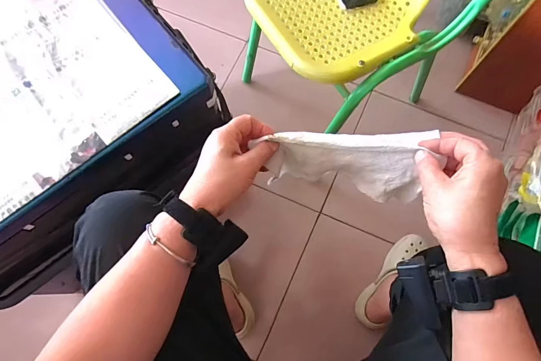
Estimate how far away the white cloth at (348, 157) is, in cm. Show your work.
Edge pixels: (250, 142), (438, 138)
Actual span ≈ 23.4 cm
Span in the image = √((438 − 250)² + (142 − 138)²) = 188 px
Focal length ≈ 320 px
Depth = focal length × actual span / span in the image = 320 × 23.4 / 188 = 39.8 cm
